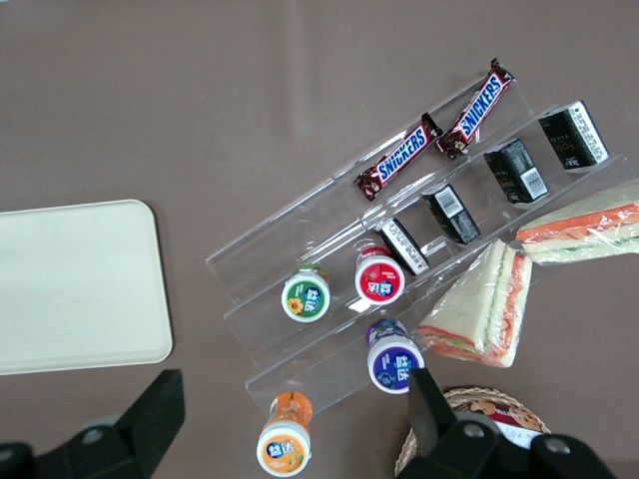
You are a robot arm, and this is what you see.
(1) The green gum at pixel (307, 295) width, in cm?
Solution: about 6 centimeters
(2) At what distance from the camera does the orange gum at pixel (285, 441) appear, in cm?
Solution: about 39 centimeters
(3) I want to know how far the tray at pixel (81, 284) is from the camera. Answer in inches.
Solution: about 24 inches
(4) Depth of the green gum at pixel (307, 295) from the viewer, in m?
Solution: about 0.43 meters
